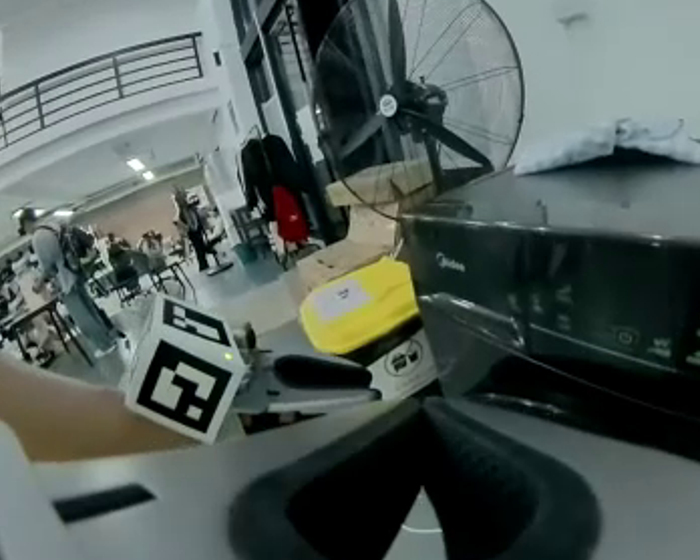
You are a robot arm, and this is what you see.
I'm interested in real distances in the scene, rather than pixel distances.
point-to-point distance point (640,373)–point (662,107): 80 cm
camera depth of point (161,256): 362 cm
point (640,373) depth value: 16 cm
